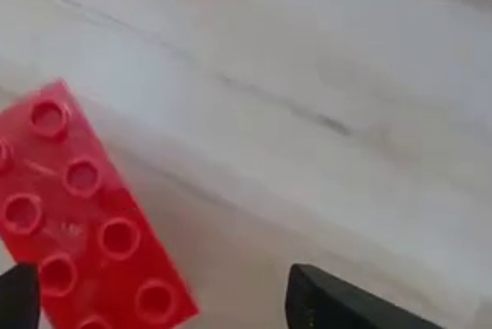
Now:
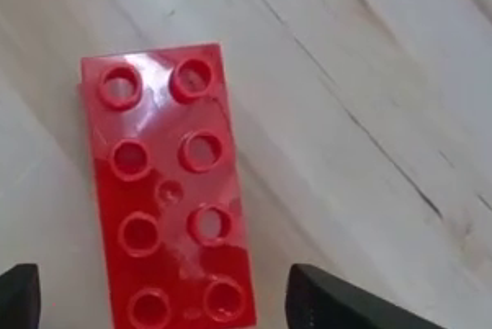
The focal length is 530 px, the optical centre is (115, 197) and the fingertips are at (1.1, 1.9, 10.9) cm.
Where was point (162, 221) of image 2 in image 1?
[73, 255]
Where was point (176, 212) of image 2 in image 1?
[82, 241]
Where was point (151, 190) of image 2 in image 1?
[51, 232]
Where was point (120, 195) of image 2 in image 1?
[27, 248]
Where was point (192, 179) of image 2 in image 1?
[84, 206]
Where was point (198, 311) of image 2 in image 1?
[136, 321]
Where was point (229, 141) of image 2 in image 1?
[103, 158]
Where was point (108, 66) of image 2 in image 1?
out of view
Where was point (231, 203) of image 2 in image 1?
[128, 213]
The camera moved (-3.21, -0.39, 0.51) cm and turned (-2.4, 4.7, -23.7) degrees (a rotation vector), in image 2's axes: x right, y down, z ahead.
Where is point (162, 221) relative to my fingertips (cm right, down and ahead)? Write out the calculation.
Match in image 1: (73, 255)
Lens distortion: small
Corrected for the turn = (73, 255) rotated by (2.4, -4.7, 23.7) degrees = (15, 203)
Parallax in x = 15 - 162 = -147 px
Pixels from centre = 15 - 115 = -100 px
Depth = (focal length * move right - pixels from centre * move ahead) / parallax = (530 * (-3.21) - (-100) * 0.51) / (-147) = (-1701.3 - (-51)) / (-147) = -1650.3 / (-147) = 11.2 cm
Right of the camera = (x - centre x) * depth / focal length = (162 - 115) * 11.2 / 530 = 1.0 cm
Down from the camera = (y - centre y) * depth / focal length = (221 - 197) * 11.2 / 530 = 0.5 cm
Offset = (right, down, depth) - fingertips = (1.0, 0.5, 11.2) - (1.1, 1.9, 10.9) = (-0.1, -1.4, 0.3) cm
Between the fingers? maybe
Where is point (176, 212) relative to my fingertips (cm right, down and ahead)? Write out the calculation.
Match in image 1: (82, 241)
Lens distortion: small
Corrected for the turn = (82, 241) rotated by (2.4, -4.7, 23.7) degrees = (29, 194)
Parallax in x = 29 - 176 = -147 px
Pixels from centre = 29 - 115 = -86 px
Depth = (focal length * move right - pixels from centre * move ahead) / parallax = (530 * (-3.21) - (-86) * 0.51) / (-147) = (-1701.3 - (-43.86)) / (-147) = -1657.44 / (-147) = 11.3 cm
Right of the camera = (x - centre x) * depth / focal length = (176 - 115) * 11.3 / 530 = 1.3 cm
Down from the camera = (y - centre y) * depth / focal length = (212 - 197) * 11.3 / 530 = 0.3 cm
Offset = (right, down, depth) - fingertips = (1.3, 0.3, 11.3) - (1.1, 1.9, 10.9) = (0.2, -1.6, 0.4) cm
Between the fingers? maybe
